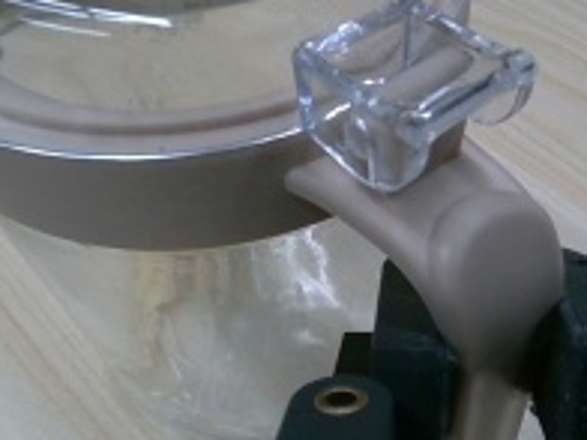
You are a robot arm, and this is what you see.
Looking at the surface at (x=510, y=40) and the surface at (x=468, y=381), the one further back is the surface at (x=510, y=40).
The Euclidean distance from the surface at (x=579, y=312) to the surface at (x=468, y=381) measures 1.5 centimeters.
From the look of it, the surface at (x=414, y=351) is 6.8 centimeters from the camera.
Measured from the camera, the surface at (x=564, y=115) is 20.3 centimeters away.
The z-distance from the camera to the surface at (x=223, y=402) is 14.4 centimeters.
A string stretched from the surface at (x=564, y=115) to the surface at (x=510, y=40) would measure 4.1 centimeters.
The distance between the lens and the surface at (x=426, y=435) is 7.0 centimeters.
